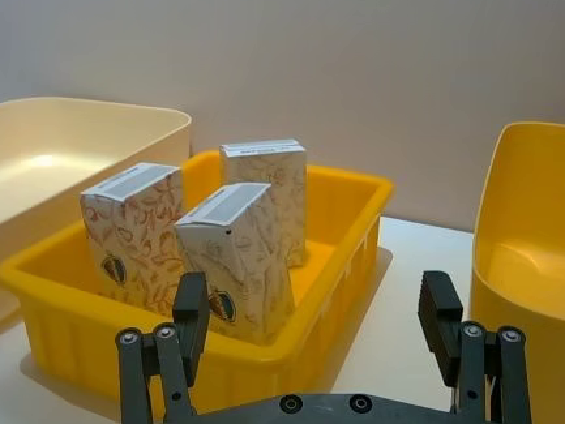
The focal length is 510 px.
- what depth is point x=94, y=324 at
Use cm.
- 25.7 centimeters
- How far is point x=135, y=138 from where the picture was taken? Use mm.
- 601 millimeters
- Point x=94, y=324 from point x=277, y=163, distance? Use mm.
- 180 millimeters
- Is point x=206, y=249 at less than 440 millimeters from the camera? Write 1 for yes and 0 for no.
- 1
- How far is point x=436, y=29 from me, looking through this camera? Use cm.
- 44.2 centimeters
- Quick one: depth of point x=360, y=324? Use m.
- 0.372 meters
